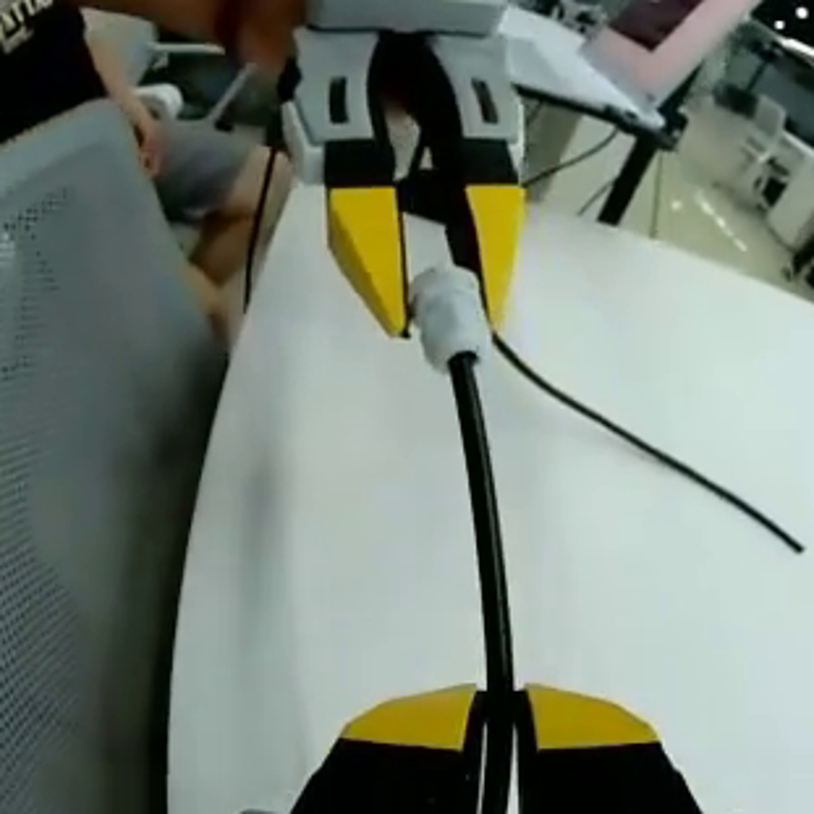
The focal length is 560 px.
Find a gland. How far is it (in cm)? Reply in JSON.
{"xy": [441, 315], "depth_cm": 14.9}
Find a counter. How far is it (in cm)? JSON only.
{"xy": [668, 658], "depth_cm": 27.7}
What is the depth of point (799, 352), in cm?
61.4
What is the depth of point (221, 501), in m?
0.254
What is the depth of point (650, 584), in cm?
30.7
